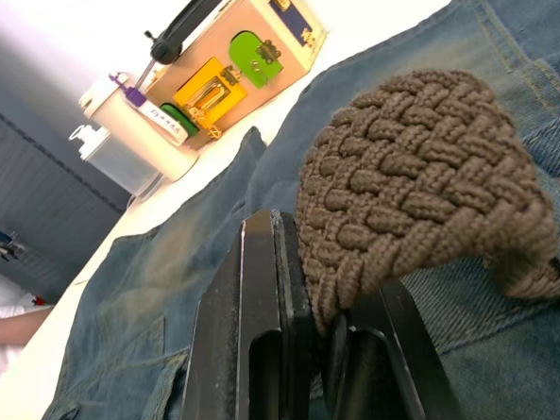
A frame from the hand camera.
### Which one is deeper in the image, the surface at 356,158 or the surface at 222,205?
the surface at 222,205

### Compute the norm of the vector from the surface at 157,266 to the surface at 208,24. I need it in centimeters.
about 33.1cm

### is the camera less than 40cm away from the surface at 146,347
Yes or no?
yes

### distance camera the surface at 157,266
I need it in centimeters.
about 37.1cm

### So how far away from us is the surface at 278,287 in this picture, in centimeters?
about 6.4cm

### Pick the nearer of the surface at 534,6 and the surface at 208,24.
the surface at 534,6

